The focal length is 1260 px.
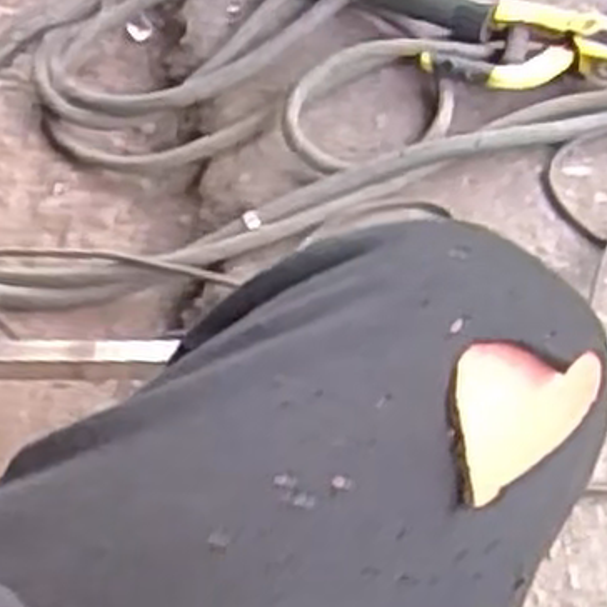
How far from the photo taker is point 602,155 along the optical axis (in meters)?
0.942

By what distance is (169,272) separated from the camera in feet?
2.983

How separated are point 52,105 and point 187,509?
0.737m

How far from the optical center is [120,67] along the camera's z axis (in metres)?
1.126

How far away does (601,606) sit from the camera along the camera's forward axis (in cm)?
70.8

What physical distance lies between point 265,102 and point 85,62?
8.47 inches

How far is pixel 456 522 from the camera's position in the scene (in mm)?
391

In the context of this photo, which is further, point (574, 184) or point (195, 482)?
point (574, 184)

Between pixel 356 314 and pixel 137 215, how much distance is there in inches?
24.05

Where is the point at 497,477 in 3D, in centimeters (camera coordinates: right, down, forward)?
(6.1, 5.5, 40.0)

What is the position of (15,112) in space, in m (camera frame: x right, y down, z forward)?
(-0.237, -0.159, 1.065)

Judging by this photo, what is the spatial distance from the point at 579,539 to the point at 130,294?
0.367 metres

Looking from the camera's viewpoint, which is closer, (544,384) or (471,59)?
(544,384)

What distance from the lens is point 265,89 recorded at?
3.310ft

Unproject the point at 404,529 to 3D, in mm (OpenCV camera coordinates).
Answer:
(30, 67, 382)

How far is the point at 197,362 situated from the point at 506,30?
66.5 centimetres

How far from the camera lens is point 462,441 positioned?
39.1 centimetres

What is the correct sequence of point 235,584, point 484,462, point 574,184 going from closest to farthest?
point 235,584 → point 484,462 → point 574,184

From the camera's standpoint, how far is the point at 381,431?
38.1 centimetres

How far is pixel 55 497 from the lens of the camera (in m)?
0.378

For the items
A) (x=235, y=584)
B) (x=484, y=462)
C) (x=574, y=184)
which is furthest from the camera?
(x=574, y=184)
